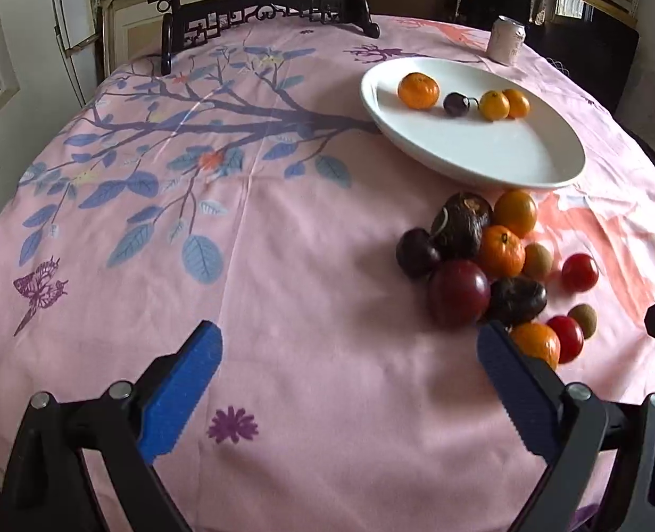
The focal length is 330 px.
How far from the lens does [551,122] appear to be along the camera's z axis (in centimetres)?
29.9

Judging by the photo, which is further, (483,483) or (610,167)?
(610,167)

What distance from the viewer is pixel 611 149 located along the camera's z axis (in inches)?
12.24

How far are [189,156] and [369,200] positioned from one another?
173mm

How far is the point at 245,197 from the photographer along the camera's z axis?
0.800 ft

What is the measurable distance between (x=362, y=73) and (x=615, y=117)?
157.4cm

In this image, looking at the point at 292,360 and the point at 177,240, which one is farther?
the point at 177,240

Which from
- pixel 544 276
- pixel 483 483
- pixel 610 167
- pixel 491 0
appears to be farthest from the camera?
pixel 491 0

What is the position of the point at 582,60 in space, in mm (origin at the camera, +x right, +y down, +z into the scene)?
(1490, -1162, 1177)

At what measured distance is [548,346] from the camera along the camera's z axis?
0.14m

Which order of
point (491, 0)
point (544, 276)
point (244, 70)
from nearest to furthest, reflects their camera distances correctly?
point (544, 276), point (244, 70), point (491, 0)

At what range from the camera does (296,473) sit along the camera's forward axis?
139 mm

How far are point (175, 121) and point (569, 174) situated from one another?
16.43 inches

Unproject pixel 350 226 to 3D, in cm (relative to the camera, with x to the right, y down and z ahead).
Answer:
(1.7, -2.8, 23.0)

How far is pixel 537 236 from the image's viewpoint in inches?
8.97

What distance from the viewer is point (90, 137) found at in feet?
1.00

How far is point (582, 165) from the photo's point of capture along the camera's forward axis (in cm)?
23.7

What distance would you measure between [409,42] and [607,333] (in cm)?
55.1

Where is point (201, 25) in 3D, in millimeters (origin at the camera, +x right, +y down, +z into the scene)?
(-226, -400, 416)

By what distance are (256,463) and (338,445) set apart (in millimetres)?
43

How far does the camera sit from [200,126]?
30.4 centimetres

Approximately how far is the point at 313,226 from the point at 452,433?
161mm

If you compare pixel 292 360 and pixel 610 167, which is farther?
pixel 610 167
